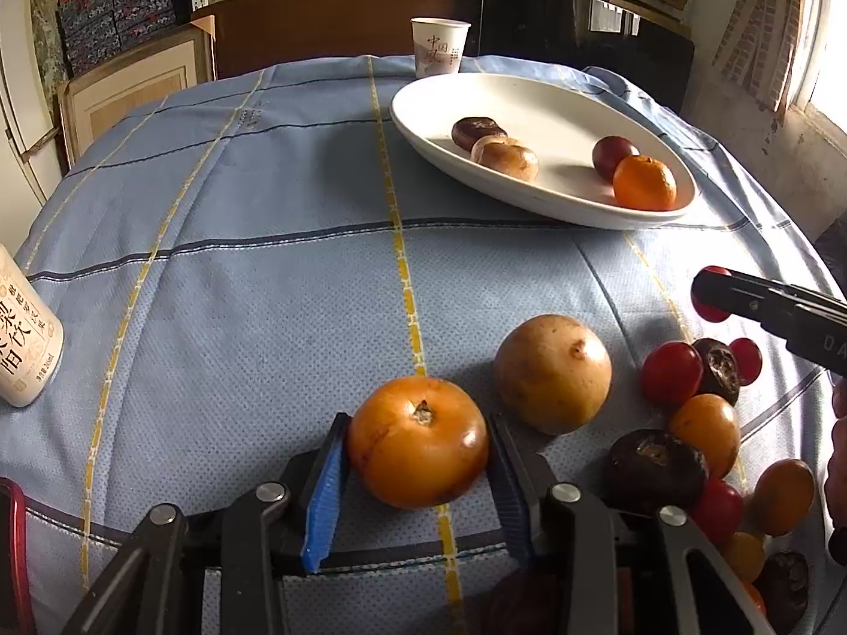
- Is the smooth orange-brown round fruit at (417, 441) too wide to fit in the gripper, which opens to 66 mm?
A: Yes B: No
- B
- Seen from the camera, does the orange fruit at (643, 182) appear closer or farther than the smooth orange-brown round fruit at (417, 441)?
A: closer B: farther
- B
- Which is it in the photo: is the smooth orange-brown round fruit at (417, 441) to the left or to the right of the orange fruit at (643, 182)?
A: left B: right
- A
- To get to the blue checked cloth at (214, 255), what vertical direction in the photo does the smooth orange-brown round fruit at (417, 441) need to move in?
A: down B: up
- B
